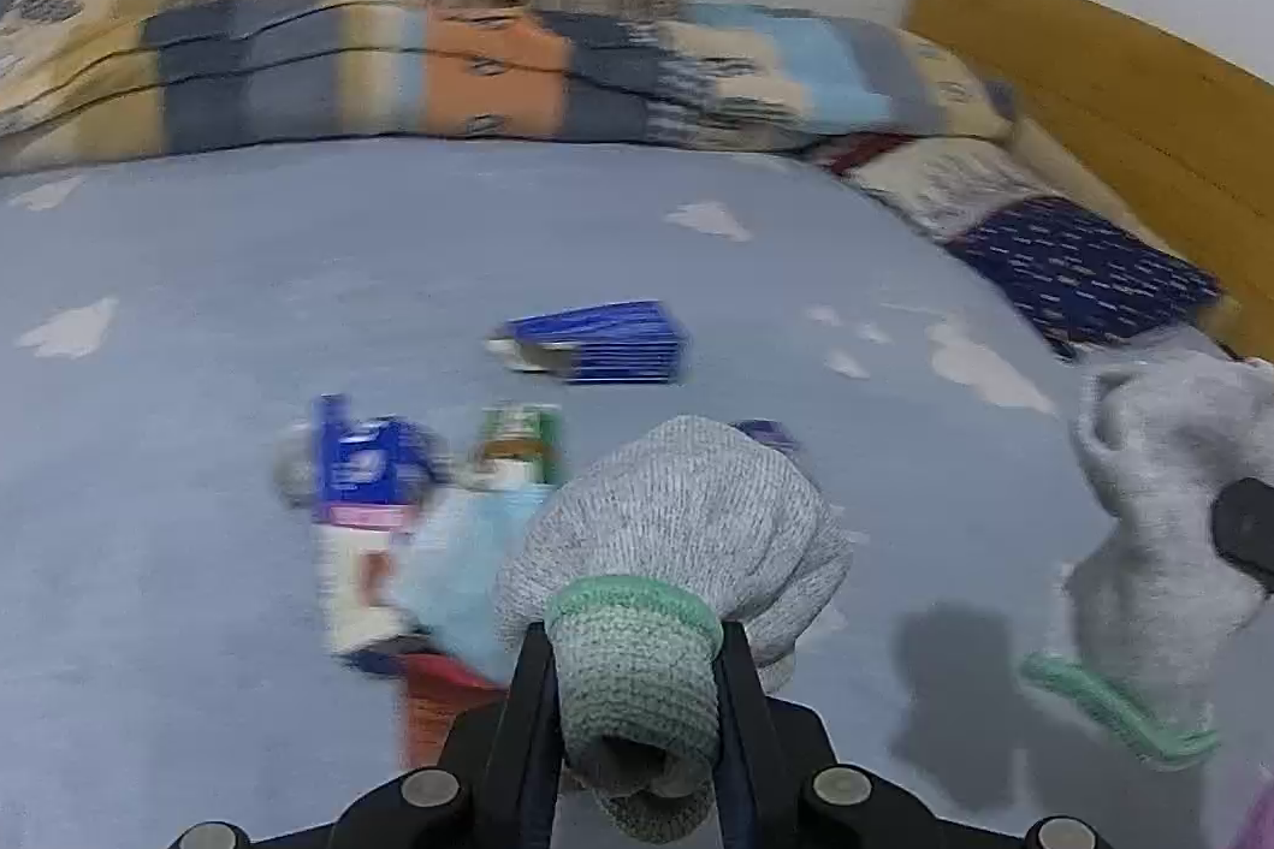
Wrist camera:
Lengthwise, the blue box at pixel (597, 344) comes in at around 12 centimeters.
In this image, the depth of the blue box at pixel (597, 344) is roughly 42 centimeters.
Between the bed at pixel (37, 615) and the grey sock at pixel (681, 536), the greater distance from the camera belongs to the bed.
The blue box at pixel (597, 344) has a width of 5 centimeters.
